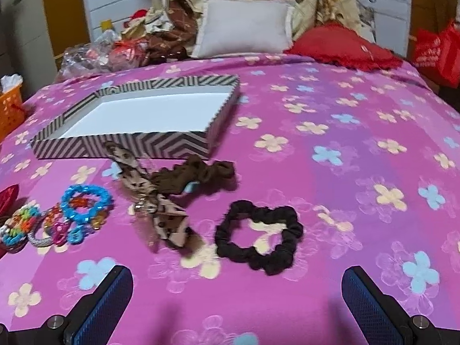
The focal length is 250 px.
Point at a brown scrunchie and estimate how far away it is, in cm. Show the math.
Position in the image: (171, 181)
Opposite edges: (153, 184), (228, 161)
Size in the image = sqrt((228 - 153)^2 + (184 - 161)^2) = 78 px
Real size: about 7.1 cm
Distance = focal length * real size / size in the image = 250 * 7.1 / 78 = 22.8 cm
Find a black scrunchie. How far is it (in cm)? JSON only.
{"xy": [279, 259], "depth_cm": 16.8}
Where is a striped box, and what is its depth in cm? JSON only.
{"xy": [48, 145], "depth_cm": 30.3}
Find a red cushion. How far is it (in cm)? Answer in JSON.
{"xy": [330, 43], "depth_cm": 66.8}
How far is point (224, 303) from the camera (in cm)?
15.5
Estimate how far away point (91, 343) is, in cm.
6.4
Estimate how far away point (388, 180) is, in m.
0.236
